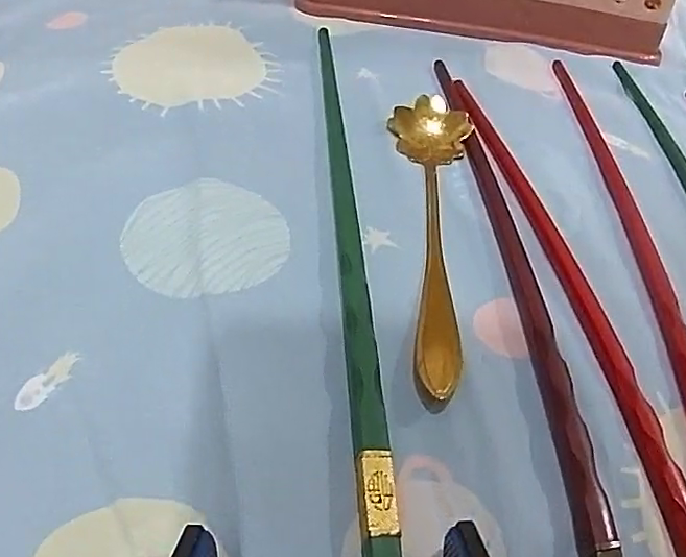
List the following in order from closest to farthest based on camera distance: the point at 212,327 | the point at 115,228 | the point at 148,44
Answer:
the point at 212,327
the point at 115,228
the point at 148,44

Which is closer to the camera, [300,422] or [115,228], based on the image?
[300,422]

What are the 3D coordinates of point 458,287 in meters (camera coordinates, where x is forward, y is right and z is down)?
(0.176, 0.032, 0.002)

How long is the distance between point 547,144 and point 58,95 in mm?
186

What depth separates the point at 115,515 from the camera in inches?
4.89

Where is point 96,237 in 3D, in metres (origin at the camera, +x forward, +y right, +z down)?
(0.178, -0.072, -0.013)

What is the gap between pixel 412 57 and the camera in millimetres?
261

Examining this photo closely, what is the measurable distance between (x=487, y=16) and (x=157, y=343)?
0.723 ft

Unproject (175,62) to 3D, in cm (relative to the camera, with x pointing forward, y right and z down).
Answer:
(24.7, -6.7, -9.0)

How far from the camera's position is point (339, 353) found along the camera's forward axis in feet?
0.518

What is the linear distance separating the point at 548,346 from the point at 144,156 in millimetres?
139

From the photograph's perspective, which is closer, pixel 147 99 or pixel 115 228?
pixel 115 228

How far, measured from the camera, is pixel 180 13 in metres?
0.280

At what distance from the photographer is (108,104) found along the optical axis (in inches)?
8.85

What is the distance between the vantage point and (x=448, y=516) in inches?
5.13

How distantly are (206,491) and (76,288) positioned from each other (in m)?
0.071

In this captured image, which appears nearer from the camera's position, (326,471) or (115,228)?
(326,471)

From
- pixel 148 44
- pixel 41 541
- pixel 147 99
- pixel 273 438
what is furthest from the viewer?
pixel 148 44

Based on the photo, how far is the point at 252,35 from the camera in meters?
0.265

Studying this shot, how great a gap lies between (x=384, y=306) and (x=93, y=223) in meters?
0.090

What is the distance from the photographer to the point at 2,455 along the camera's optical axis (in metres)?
0.130

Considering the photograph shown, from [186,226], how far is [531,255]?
0.102 meters

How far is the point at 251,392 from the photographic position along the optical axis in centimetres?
14.8
